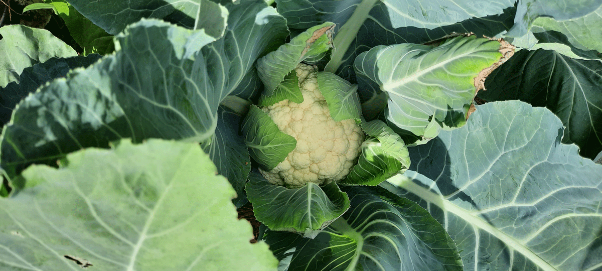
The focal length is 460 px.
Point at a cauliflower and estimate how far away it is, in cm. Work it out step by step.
Pixel: (313, 138)
Endpoints: (303, 64), (319, 183)
Size in pixels = √((319 - 303)² + (183 - 64)²) = 120 px
Real size ≈ 16.8 cm
Distance = focal length × real size / size in pixels = 460 × 16.8 / 120 = 64.4 cm
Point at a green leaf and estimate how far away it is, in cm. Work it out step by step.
Pixel: (427, 79)
Endpoints: (360, 87), (499, 59)
Size in pixels = √((499 - 360)² + (87 - 59)²) = 142 px
Real size ≈ 16.1 cm
Distance = focal length × real size / size in pixels = 460 × 16.1 / 142 = 52.2 cm
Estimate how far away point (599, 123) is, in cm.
75.4
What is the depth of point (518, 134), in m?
0.620
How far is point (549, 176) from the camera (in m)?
0.608
